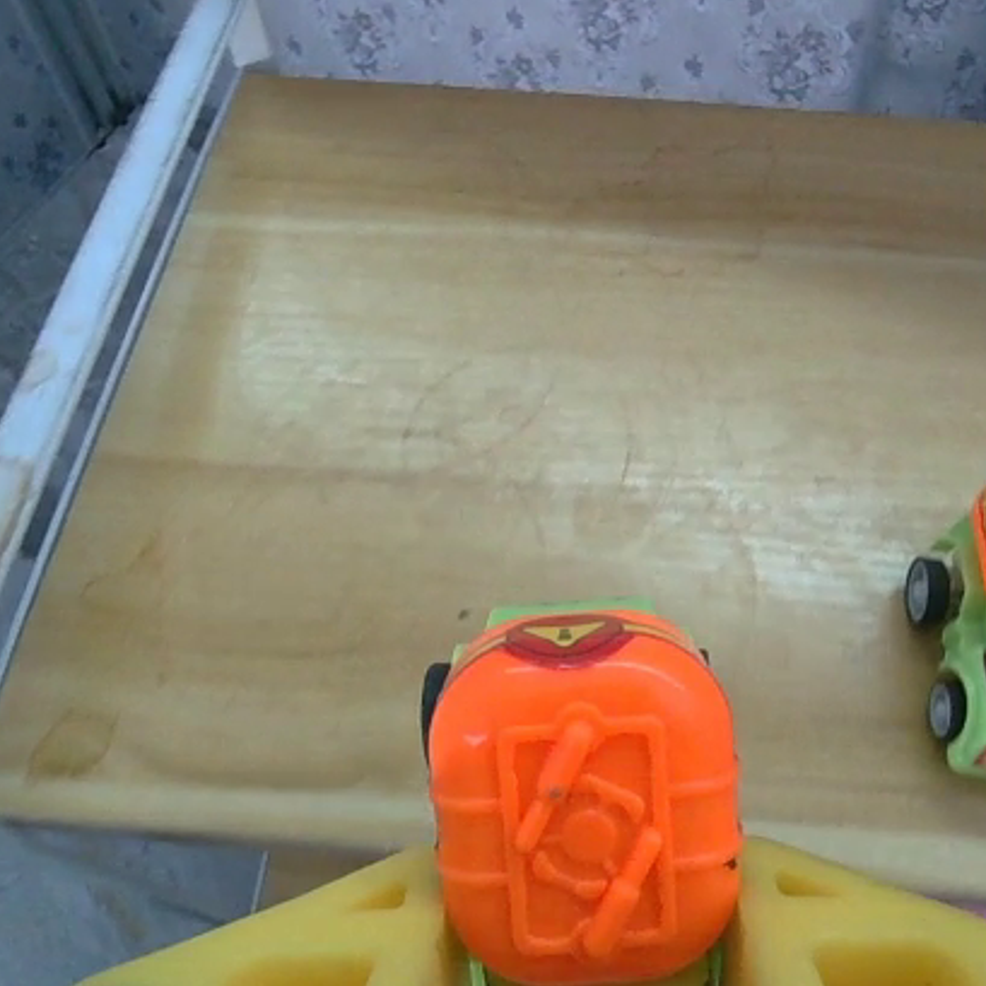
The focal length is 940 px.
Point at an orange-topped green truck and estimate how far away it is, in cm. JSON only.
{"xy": [579, 852], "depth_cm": 7.2}
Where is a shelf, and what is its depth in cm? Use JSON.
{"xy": [531, 413], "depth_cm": 20.2}
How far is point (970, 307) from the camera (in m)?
0.22
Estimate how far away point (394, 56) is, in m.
0.64
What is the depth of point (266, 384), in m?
0.20
